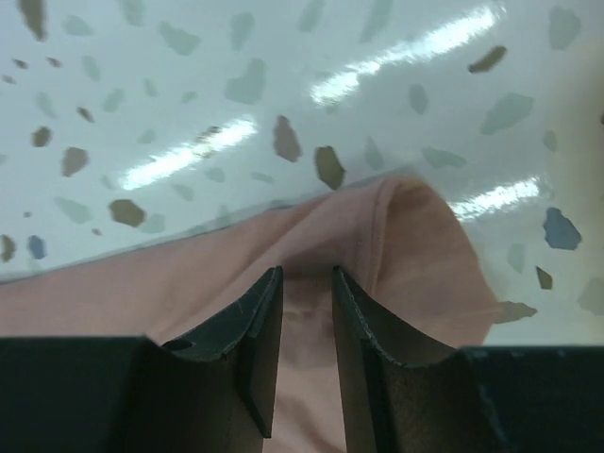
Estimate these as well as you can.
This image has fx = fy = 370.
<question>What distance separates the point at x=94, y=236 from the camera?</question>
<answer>I'd say 0.207 metres.</answer>
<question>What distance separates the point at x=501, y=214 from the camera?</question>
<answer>I'd say 0.160 metres.</answer>
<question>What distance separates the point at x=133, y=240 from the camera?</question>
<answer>I'd say 0.203 metres.</answer>
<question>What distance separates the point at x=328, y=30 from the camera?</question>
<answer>I'd say 0.149 metres.</answer>
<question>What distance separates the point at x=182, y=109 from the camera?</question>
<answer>I'd say 0.172 metres.</answer>
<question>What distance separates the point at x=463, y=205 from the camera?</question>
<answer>I'd say 0.162 metres.</answer>
